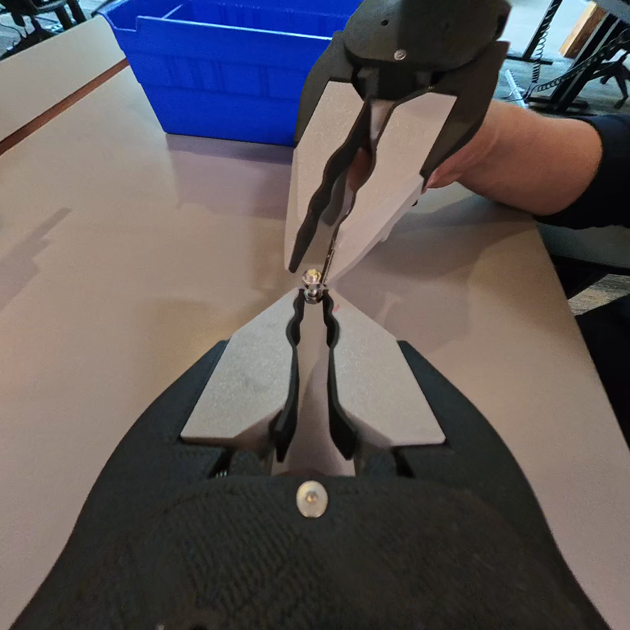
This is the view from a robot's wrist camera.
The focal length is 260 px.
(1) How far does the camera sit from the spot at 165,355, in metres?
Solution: 0.184 m.
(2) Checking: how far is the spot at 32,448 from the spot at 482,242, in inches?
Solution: 14.8 in.
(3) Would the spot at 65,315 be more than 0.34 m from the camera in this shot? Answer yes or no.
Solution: No.
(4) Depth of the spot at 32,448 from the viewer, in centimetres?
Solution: 15.2 cm.
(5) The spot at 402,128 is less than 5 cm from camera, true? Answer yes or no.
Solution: No.
